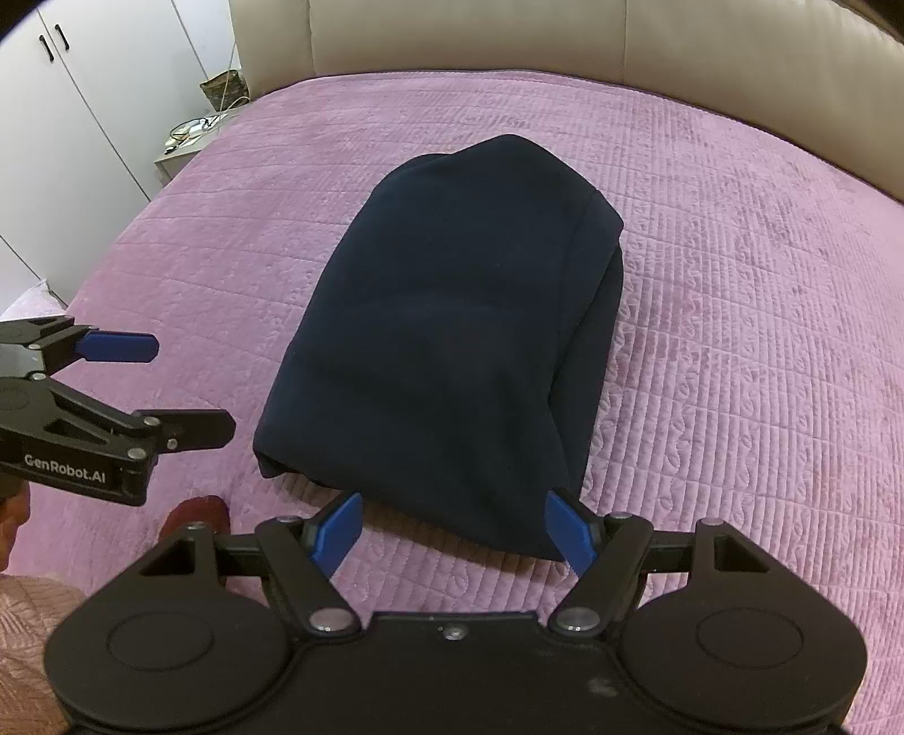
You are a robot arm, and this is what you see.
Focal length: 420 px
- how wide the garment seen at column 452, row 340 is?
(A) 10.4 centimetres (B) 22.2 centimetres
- B
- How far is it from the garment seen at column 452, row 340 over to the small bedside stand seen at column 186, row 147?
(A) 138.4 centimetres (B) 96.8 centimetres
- A
